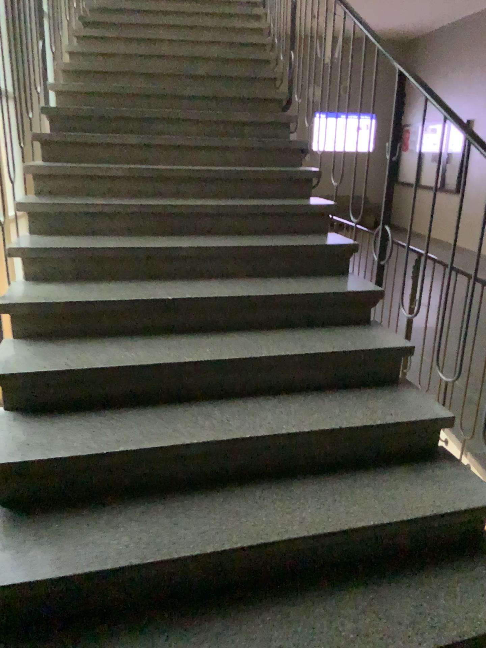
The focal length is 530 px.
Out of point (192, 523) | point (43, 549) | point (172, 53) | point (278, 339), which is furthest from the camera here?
point (172, 53)

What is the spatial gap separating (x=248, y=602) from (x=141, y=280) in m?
1.40

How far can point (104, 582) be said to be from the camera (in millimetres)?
1479

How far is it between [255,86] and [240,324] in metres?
2.26

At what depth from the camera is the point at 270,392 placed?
2080mm

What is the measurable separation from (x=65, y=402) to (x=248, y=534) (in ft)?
2.66

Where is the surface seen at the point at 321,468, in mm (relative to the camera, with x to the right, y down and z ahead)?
(276, 526, 1859)

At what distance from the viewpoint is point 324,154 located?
2988 mm

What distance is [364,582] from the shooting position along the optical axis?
1571 mm

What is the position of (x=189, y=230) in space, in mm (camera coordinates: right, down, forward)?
(-261, -433, 2678)

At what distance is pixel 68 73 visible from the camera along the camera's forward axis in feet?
12.2

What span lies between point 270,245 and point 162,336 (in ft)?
2.52

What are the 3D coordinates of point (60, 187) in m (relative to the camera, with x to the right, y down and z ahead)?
(-0.96, -0.69, 2.84)

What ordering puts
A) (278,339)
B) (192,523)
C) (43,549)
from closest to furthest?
(43,549) → (192,523) → (278,339)

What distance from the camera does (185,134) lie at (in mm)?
3314

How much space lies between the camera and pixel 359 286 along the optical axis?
246cm

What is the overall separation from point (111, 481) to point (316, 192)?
1.97 m

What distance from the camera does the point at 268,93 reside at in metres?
3.74

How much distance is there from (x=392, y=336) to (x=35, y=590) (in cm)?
159

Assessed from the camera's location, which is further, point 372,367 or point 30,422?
point 372,367

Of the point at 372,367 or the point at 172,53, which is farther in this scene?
the point at 172,53

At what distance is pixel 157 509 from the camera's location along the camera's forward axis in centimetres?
162

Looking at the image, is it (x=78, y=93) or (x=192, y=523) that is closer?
(x=192, y=523)
